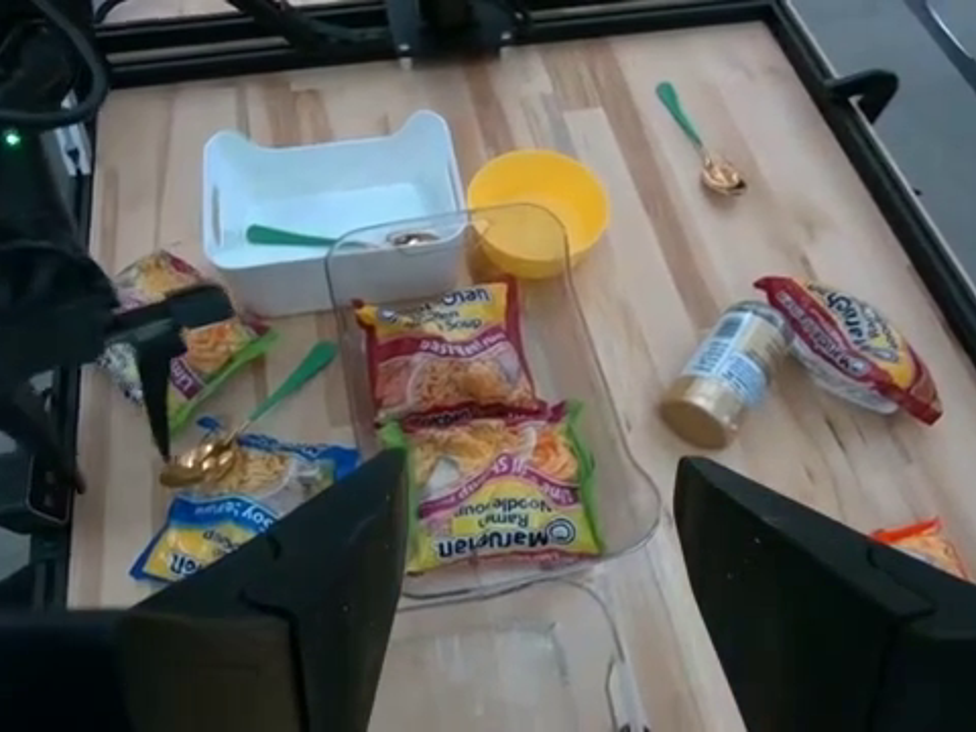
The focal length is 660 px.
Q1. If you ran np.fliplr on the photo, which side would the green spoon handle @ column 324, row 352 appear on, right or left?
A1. right

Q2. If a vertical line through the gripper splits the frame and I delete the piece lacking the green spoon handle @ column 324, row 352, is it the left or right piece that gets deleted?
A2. right

